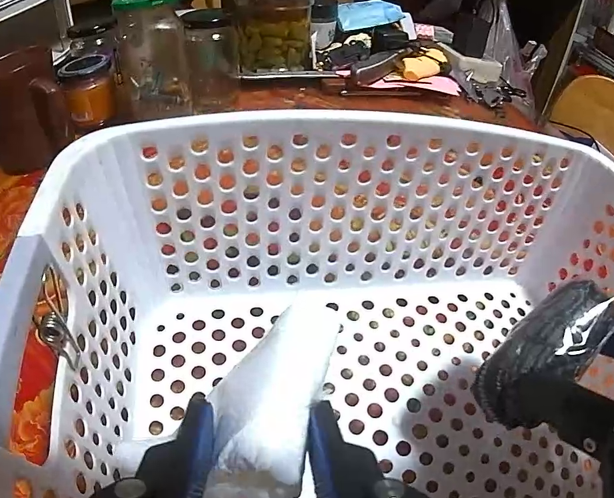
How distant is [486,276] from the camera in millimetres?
270

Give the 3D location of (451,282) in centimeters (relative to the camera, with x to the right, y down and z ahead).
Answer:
(9.8, 2.0, 26.7)

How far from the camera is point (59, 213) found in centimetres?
13.2

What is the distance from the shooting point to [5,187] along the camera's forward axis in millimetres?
319

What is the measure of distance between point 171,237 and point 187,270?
2.6cm

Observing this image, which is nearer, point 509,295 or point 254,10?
point 509,295

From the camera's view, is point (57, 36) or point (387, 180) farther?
point (57, 36)

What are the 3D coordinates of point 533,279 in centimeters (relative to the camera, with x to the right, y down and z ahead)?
(16.5, 1.6, 26.6)

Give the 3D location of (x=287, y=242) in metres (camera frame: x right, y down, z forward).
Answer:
(-0.011, -0.004, 0.227)

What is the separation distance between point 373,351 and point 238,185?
11.7cm

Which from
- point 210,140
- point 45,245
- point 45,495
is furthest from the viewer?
point 210,140

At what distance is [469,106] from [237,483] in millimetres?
539

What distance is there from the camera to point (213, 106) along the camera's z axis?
1.384ft

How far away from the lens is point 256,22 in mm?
430

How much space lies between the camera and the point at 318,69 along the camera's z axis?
473mm

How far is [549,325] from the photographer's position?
0.142 m

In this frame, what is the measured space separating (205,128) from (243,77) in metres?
0.319

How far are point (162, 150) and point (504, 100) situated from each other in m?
0.529

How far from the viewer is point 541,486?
17.6 cm

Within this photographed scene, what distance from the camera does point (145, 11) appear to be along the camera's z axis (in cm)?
29.6

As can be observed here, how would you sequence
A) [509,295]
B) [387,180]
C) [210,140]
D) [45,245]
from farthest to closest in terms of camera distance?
[509,295] → [387,180] → [210,140] → [45,245]

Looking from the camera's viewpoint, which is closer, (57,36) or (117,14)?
(117,14)

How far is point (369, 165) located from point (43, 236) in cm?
15.0
